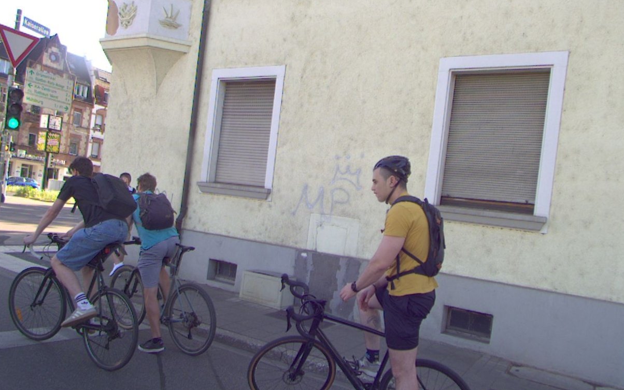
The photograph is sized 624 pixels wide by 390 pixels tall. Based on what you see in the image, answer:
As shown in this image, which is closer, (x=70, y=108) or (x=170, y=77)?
(x=170, y=77)

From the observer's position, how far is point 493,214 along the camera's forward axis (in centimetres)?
629

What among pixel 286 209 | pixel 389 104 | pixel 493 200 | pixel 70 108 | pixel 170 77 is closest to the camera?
pixel 493 200

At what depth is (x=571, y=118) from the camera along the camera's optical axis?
610 cm

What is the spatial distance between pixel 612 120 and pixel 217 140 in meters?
5.89

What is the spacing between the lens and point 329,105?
7.73 metres

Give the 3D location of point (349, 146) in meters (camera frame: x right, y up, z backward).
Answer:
(0.55, 0.68, -7.52)

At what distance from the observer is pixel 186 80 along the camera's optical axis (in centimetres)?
930

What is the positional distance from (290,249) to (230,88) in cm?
300

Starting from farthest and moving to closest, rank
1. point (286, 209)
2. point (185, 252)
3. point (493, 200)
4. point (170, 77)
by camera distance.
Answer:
1. point (170, 77)
2. point (286, 209)
3. point (493, 200)
4. point (185, 252)

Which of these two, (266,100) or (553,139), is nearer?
(553,139)

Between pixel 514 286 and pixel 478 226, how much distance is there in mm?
829

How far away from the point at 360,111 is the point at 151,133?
4.30 metres

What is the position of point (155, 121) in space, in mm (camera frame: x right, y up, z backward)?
(-2924, 1326, -9579)

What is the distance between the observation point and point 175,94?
30.8 feet

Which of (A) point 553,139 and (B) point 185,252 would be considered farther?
(A) point 553,139

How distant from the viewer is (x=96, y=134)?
6703 centimetres

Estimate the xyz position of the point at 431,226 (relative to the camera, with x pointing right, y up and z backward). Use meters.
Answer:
(0.76, -0.20, -3.27)

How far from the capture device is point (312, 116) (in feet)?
25.8

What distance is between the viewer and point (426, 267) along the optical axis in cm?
328

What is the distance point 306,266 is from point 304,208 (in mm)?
863

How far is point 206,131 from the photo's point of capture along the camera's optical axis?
29.4ft

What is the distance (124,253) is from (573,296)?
4911mm
